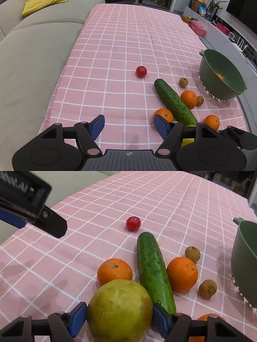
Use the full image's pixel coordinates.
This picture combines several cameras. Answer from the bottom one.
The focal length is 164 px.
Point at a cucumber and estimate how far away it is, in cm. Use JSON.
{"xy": [153, 271], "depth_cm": 19.4}
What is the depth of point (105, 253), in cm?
26.2
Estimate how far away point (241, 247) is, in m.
0.194
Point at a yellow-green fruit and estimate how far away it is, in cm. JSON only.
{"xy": [119, 312], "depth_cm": 11.2}
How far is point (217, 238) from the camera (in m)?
0.326
